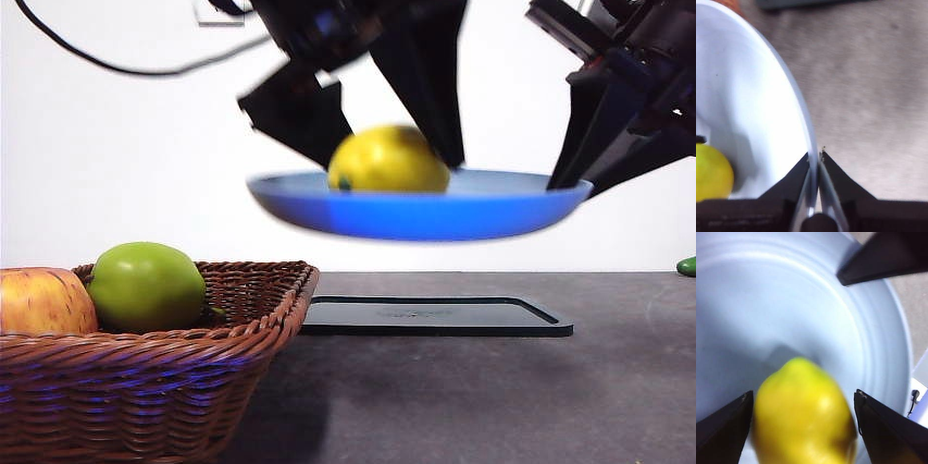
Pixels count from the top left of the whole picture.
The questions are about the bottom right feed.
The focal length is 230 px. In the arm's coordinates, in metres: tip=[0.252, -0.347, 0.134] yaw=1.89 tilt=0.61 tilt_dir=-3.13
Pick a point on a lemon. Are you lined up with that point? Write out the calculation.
Lemon: at (803, 419)
Going straight down, the gripper lands at: (804, 397)
Gap right in the image ≈ -0.005 m
Gap up in the image ≈ -0.011 m
Image right, in the arm's axes = (cos(yaw), sin(yaw)) = (cos(1.89), sin(1.89)) = (-0.314, 0.949)
Image up, in the arm's axes = (-sin(yaw), cos(yaw)) = (-0.949, -0.314)
Move = gap right * image right + gap up * image up = -0.005 * (-0.314, 0.949) + (-0.011) * (-0.949, -0.314) = (0.012, -0.001) m
New position = tip + move = (0.252, -0.347) + (0.012, -0.001) = (0.264, -0.348) m
Distance to move = sqrt(0.012^2 + (-0.001)^2) = 0.012 m
Lined up (within 0.02 m)? 0.012 < 0.02, so yes
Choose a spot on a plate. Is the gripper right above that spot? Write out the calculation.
Plate: at (731, 316)
Going straight down, the gripper lands at: (804, 397)
Gap right in the image ≈ -0.048 m
Gap up in the image ≈ 0.062 m
Image right, in the arm's axes = (cos(yaw), sin(yaw)) = (cos(1.89), sin(1.89)) = (-0.314, 0.949)
Image up, in the arm's axes = (-sin(yaw), cos(yaw)) = (-0.949, -0.314)
Move = gap right * image right + gap up * image up = -0.048 * (-0.314, 0.949) + 0.062 * (-0.949, -0.314) = (-0.044, -0.065) m
New position = tip + move = (0.252, -0.347) + (-0.044, -0.065) = (0.208, -0.412) m
Distance to move = sqrt((-0.044)^2 + (-0.065)^2) = 0.078 m
Lined up (within 0.02 m)? 0.078 >= 0.02, so no
